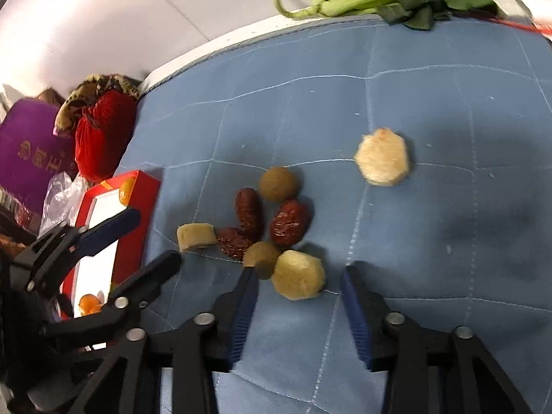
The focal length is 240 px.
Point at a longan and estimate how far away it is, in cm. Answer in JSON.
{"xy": [262, 257], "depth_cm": 12.9}
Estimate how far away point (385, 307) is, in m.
0.083
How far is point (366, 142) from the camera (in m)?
0.117
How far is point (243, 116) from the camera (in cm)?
18.7
